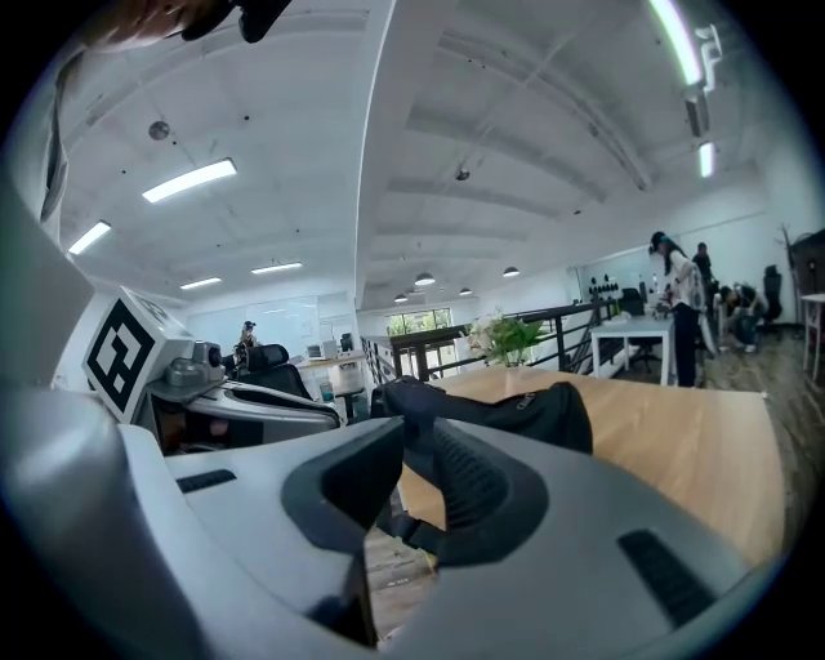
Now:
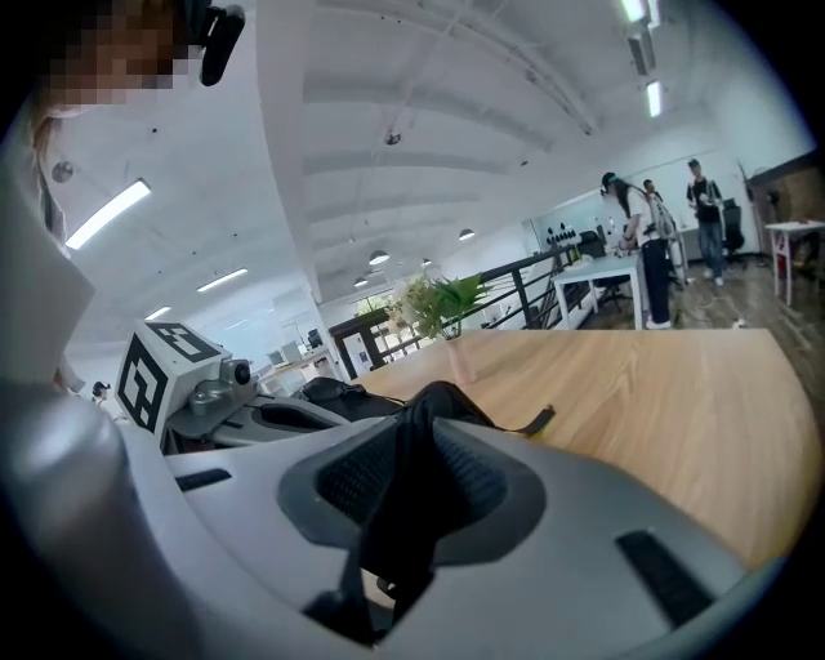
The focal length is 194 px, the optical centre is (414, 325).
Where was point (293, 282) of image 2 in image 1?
[340, 285]
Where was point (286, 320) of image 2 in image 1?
[325, 318]
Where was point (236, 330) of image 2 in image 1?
[274, 316]
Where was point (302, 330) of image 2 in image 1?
[336, 331]
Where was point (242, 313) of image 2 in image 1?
[286, 302]
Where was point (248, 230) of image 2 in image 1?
[310, 228]
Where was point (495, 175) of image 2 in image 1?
[547, 220]
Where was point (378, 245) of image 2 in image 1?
[424, 267]
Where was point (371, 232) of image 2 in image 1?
[421, 254]
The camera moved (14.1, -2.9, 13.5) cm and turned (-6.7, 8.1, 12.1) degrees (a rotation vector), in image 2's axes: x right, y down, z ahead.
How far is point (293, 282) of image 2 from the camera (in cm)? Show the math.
In image 1: (340, 285)
Lens distortion: too large to triangulate
Estimated depth ≈ 446.1 cm
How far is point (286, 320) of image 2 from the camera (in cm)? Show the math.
In image 1: (325, 318)
Lens distortion: too large to triangulate
Estimated depth ≈ 456.4 cm
